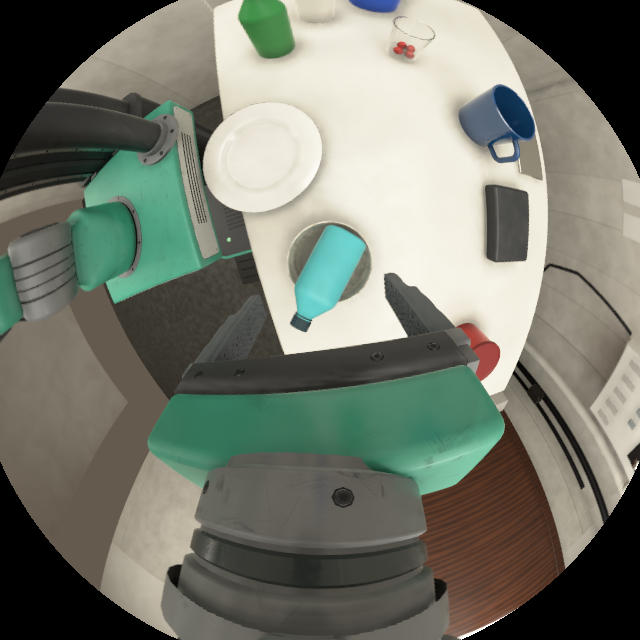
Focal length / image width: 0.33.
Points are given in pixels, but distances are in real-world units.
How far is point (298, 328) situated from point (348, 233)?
14.5 cm

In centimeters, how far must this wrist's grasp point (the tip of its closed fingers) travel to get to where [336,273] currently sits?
9.1

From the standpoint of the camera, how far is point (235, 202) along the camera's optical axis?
0.935 ft

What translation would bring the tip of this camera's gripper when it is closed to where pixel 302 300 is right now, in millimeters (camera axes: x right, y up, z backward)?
(-25, 4, -90)

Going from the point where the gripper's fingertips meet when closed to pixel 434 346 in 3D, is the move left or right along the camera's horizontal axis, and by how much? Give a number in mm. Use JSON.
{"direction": "right", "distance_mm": 37}

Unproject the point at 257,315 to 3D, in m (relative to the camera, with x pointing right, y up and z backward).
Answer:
(-0.053, 0.004, -0.173)

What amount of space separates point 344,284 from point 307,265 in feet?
0.180

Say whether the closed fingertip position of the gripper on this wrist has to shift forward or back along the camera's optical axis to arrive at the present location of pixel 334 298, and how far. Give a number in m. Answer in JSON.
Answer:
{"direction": "forward", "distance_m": 0.089}

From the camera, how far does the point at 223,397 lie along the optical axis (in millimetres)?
62

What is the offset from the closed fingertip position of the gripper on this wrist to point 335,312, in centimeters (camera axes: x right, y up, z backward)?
(2.7, -0.7, -20.8)

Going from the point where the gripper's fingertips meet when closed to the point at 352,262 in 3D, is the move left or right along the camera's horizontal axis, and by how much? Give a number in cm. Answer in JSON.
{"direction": "right", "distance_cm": 4.1}

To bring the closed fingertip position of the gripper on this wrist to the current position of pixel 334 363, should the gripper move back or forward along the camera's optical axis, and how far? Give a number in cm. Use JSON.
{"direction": "back", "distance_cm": 11.5}

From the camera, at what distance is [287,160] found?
260 millimetres

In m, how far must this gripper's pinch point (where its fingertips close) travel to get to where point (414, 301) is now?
0.087

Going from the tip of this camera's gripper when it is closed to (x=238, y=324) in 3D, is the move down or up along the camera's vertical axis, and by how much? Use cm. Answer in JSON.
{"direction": "down", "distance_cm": 2.5}

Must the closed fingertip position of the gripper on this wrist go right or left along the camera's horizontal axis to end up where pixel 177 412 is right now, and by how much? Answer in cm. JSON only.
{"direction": "left", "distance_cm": 5.2}

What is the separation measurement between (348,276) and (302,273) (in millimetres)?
61

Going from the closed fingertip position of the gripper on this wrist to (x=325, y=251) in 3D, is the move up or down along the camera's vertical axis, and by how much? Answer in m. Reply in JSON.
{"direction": "up", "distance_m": 0.066}

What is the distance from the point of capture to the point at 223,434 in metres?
0.049

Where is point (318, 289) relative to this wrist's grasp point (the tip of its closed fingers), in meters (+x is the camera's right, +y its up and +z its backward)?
(-0.004, 0.017, -0.081)
